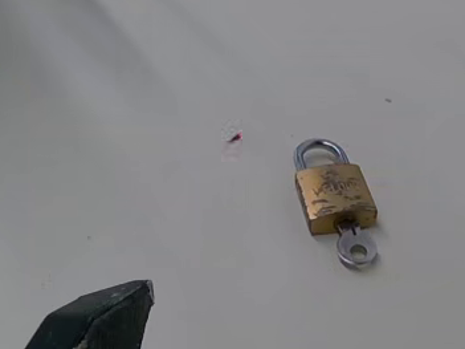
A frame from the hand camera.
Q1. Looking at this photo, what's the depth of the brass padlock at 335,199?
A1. Approx. 17.9 cm

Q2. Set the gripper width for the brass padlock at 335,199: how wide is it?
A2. Approx. 2.4 cm

